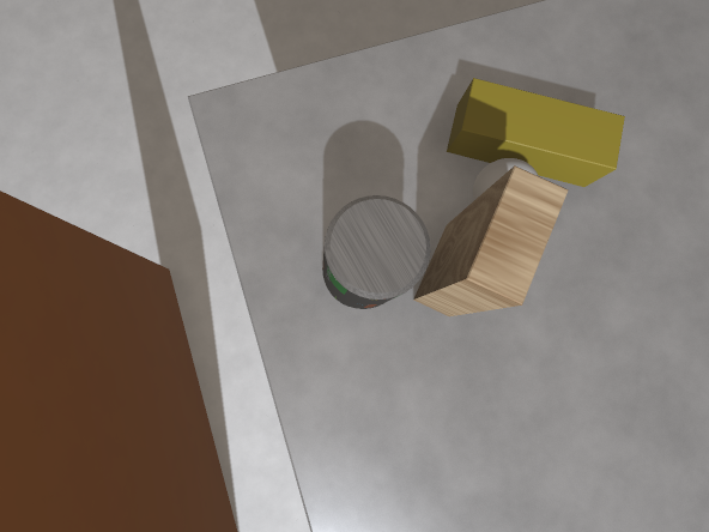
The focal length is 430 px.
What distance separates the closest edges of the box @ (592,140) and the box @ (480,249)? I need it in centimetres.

7.2

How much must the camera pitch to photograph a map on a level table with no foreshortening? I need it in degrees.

11

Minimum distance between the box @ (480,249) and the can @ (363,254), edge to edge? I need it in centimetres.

1.8

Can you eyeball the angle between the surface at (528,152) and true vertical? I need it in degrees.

2

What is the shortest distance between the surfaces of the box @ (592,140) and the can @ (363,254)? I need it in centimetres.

10.8

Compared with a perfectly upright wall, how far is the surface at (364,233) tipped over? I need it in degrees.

90

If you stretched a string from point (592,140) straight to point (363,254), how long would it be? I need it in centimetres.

24.8

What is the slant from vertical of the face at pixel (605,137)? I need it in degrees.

90

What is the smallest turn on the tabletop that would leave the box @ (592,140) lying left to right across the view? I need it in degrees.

14

